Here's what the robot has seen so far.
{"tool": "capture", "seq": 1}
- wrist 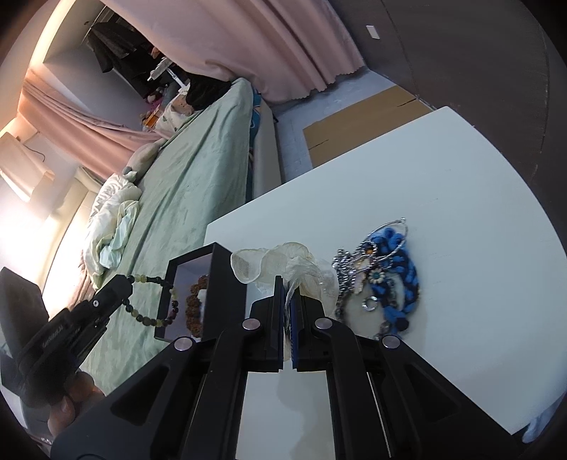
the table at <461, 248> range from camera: 5 inches
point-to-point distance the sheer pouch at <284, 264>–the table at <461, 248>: 6 inches
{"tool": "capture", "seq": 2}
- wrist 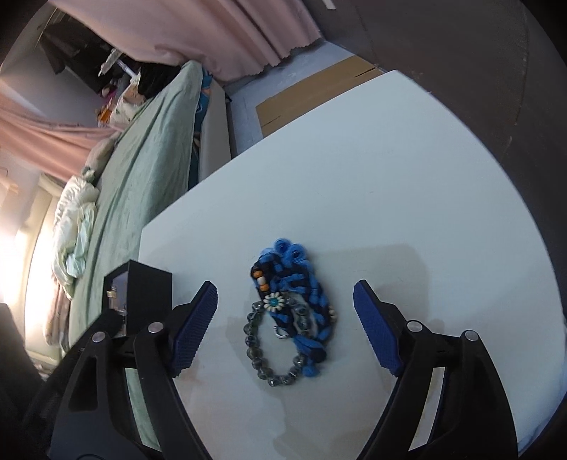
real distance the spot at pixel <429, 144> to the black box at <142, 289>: 12 inches
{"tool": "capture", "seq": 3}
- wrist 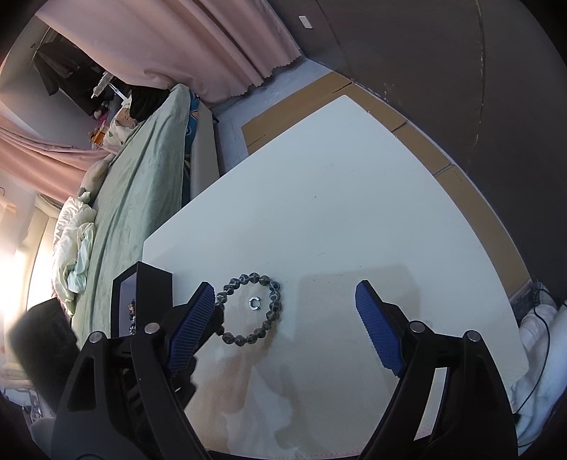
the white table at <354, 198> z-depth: 8 inches
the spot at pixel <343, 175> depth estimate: 8 inches
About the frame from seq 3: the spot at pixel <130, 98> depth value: 44 inches
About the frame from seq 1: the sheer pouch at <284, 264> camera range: 5 inches
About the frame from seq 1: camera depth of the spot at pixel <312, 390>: 6 inches
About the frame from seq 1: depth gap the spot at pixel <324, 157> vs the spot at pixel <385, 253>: 33 inches
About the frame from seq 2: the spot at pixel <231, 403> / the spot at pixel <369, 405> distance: 5 inches
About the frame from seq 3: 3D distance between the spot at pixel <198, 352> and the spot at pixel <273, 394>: 4 inches
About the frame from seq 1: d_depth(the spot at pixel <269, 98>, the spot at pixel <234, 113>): 25 inches
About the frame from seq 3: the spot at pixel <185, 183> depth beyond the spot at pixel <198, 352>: 20 inches
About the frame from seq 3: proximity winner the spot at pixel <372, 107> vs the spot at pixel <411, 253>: the spot at pixel <411, 253>
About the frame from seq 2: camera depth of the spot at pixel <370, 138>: 7 inches
